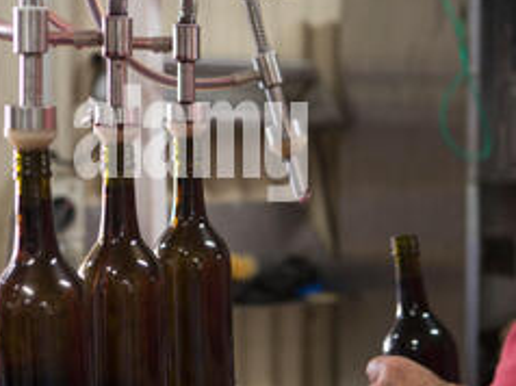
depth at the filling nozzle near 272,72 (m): 1.5
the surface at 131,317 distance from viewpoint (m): 1.3
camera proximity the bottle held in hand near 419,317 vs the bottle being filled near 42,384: bottle being filled
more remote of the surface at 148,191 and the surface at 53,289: surface at 148,191
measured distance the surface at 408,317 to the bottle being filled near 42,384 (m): 0.6
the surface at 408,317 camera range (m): 1.6
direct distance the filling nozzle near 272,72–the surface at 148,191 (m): 0.2
